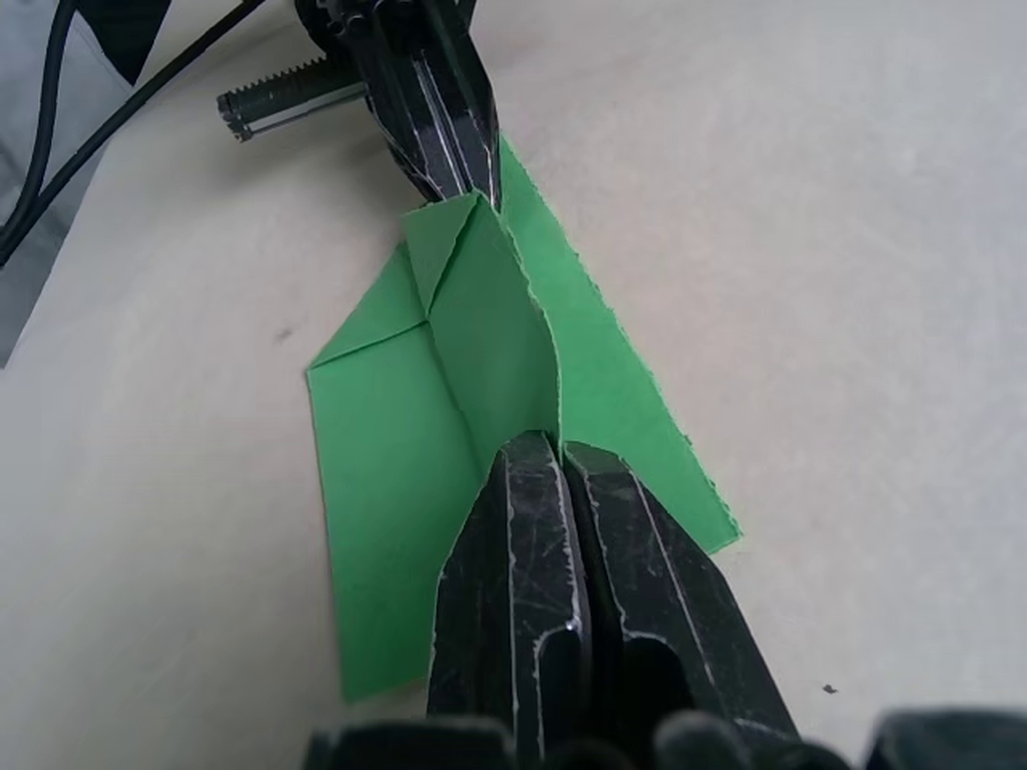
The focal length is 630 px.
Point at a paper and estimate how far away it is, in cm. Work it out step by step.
Location: (405, 401)
Edge pixels: (326, 507), (624, 338)
Apparent size = sqrt((624 - 326)**2 + (507 - 338)**2) = 343 px
Actual size ~ 7.3 cm
Distance from the camera = focal length * actual size / apparent size = 630 * 7.3 / 343 = 13.4 cm
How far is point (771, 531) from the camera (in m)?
0.106
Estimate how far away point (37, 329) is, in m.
0.206
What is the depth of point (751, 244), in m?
0.141
